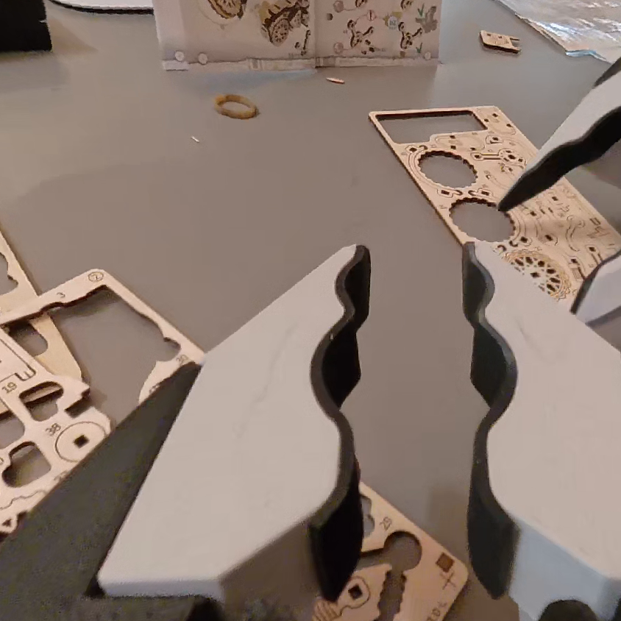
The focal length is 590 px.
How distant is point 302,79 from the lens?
355 mm

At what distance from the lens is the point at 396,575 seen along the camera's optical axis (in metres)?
0.170

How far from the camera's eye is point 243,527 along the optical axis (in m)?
0.072

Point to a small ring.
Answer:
(235, 106)

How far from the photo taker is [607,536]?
0.207 ft

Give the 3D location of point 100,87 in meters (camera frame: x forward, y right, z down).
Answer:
(0.324, -0.101, -0.114)

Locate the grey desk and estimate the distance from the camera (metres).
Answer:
(192, 205), 0.270 metres

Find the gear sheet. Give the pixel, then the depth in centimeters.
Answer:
[490,151], 32.1 centimeters

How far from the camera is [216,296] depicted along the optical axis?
23.7 cm

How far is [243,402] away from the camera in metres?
0.090

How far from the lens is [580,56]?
430 millimetres

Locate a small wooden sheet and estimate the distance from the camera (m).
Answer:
(399, 588), 0.168 m

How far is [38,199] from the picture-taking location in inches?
10.43

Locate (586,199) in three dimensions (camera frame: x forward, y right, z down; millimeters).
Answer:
(303, 154, -62)
